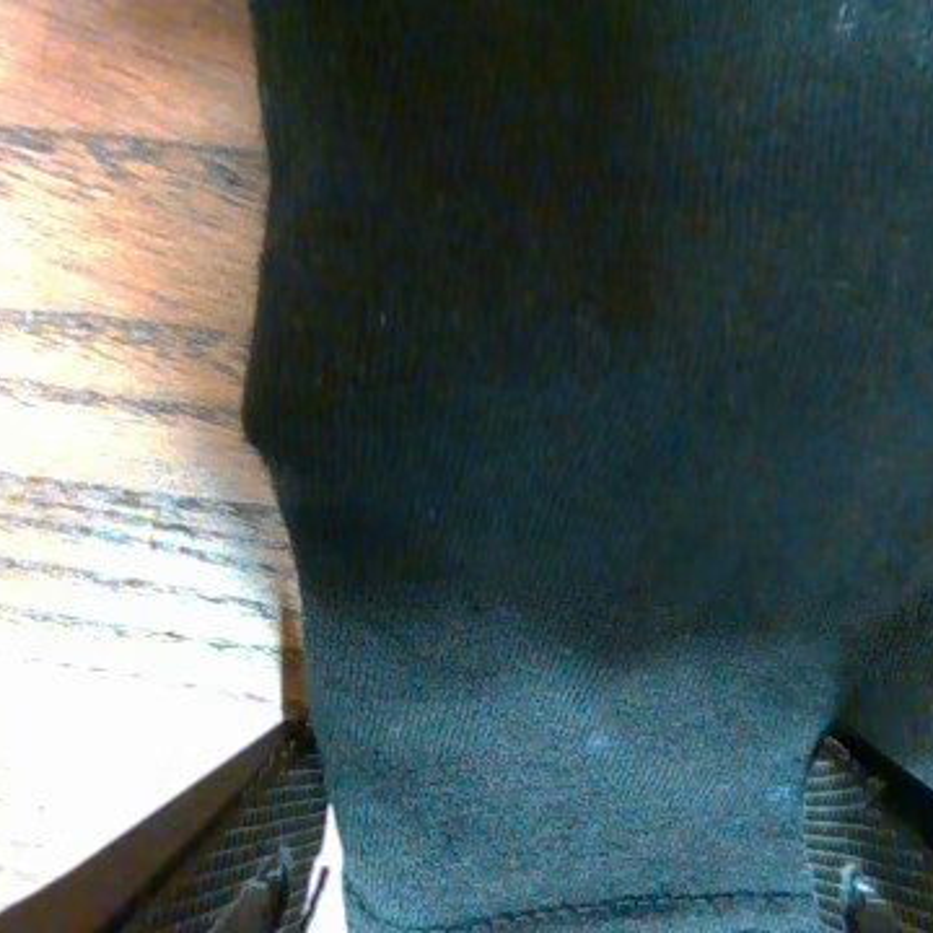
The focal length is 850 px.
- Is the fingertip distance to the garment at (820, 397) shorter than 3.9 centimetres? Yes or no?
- no
